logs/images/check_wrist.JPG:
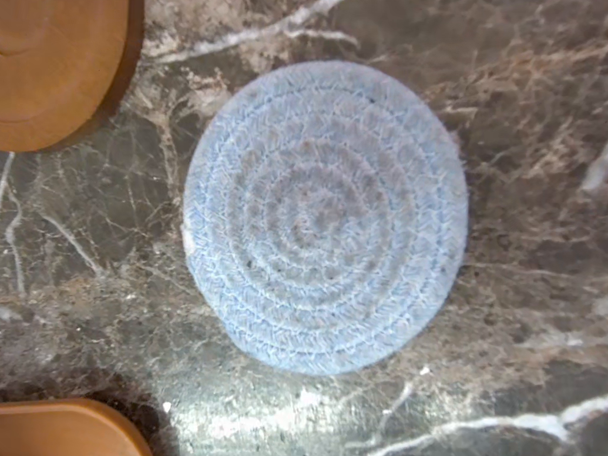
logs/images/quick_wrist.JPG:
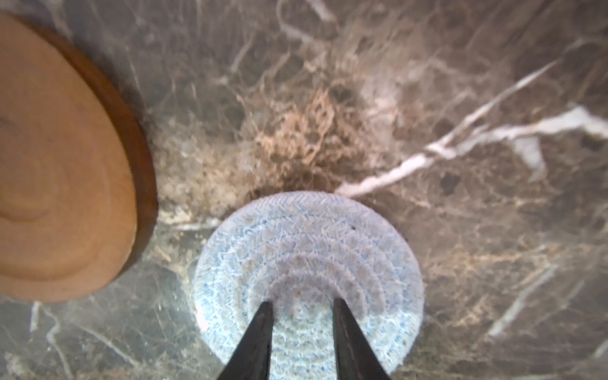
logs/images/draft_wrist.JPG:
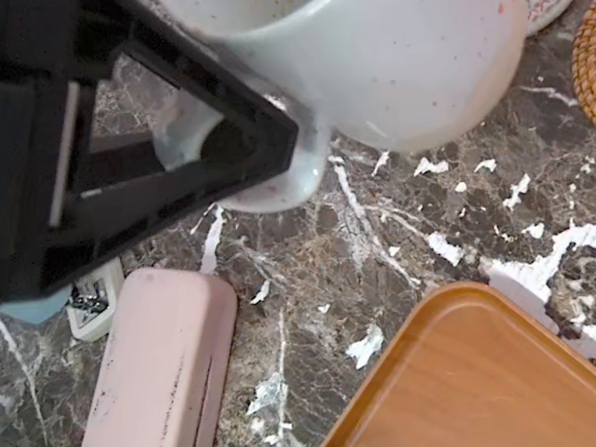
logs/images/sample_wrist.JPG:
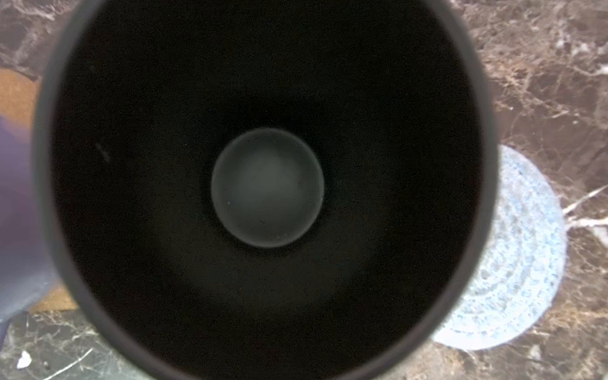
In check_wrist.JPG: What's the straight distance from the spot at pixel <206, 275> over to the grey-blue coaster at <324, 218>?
Close to 5.2 cm.
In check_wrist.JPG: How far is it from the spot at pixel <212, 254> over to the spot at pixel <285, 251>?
It's about 2.9 cm.
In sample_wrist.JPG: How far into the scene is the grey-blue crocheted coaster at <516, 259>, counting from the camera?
Close to 17.5 cm.
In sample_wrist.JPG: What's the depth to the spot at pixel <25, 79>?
That's 14.4 cm.
